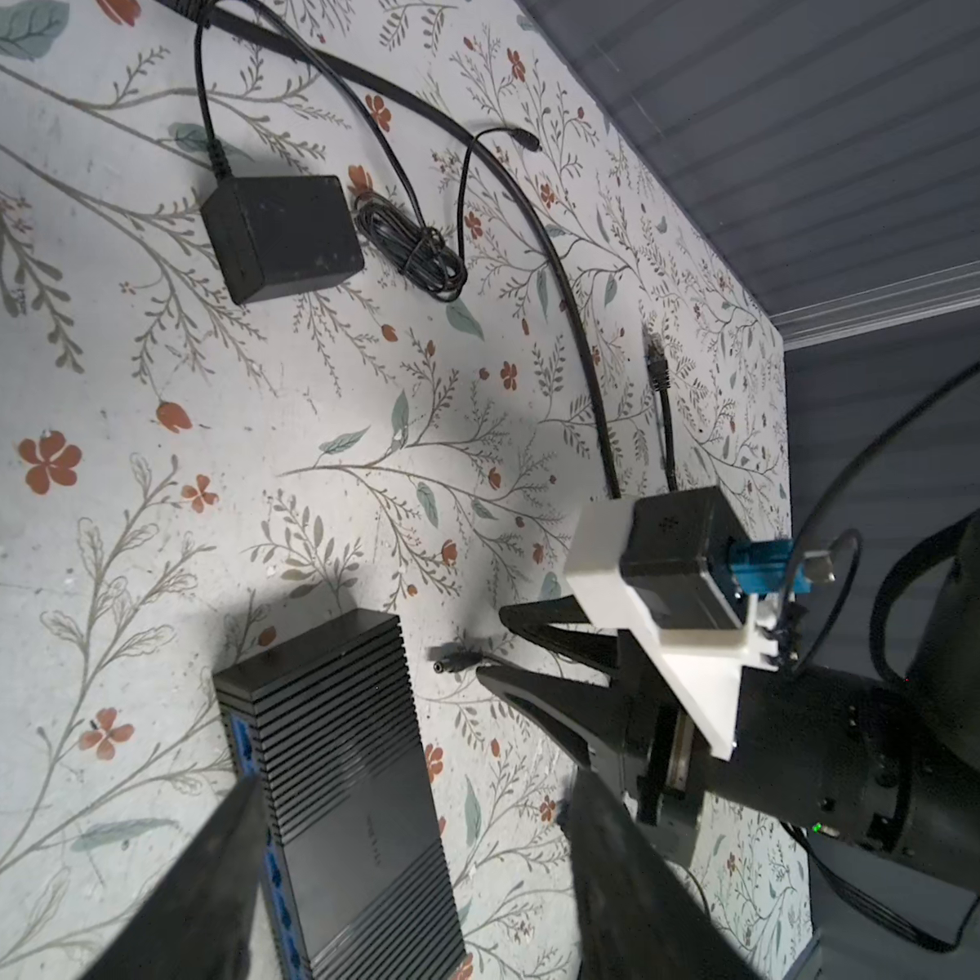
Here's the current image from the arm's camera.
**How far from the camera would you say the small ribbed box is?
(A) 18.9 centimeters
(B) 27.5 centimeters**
A

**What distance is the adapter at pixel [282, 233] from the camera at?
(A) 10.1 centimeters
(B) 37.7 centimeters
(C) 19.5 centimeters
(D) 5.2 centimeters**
C

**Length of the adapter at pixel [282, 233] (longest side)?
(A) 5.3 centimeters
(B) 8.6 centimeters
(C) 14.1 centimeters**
A

